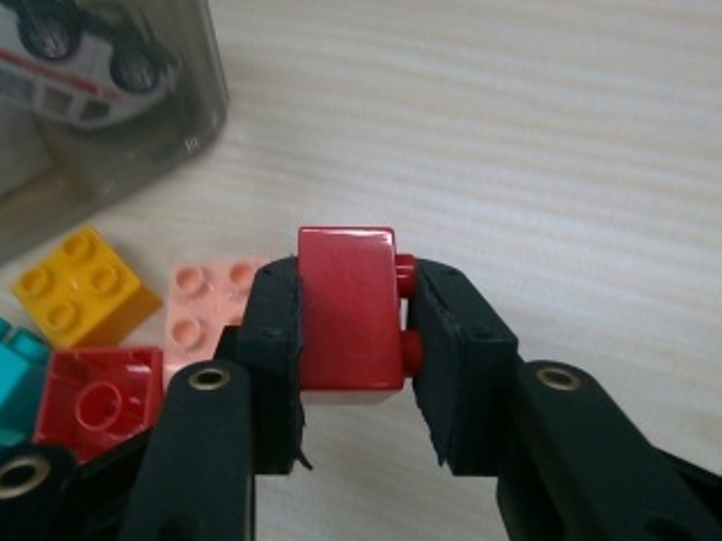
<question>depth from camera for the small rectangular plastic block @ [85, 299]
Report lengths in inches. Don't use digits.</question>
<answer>Six inches.</answer>
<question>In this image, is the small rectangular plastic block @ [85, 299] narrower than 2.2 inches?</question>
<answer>Yes.</answer>
